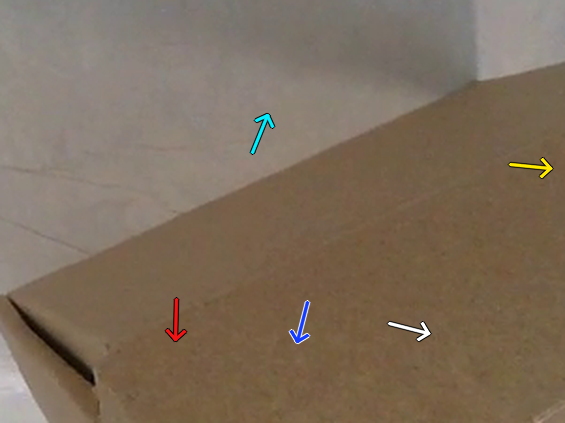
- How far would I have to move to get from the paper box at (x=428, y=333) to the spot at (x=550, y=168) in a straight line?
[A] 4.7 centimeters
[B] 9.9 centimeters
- A
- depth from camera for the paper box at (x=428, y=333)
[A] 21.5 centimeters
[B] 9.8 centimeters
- B
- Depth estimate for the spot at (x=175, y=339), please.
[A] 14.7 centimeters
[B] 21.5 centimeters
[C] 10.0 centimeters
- C
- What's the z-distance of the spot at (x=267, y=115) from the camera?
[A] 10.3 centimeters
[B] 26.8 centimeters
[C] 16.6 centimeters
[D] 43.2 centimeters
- B
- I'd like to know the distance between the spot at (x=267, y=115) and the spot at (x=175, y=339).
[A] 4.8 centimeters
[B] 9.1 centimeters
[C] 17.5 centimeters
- C
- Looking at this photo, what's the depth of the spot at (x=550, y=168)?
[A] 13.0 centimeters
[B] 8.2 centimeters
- A
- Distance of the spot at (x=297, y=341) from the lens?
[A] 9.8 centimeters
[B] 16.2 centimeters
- A
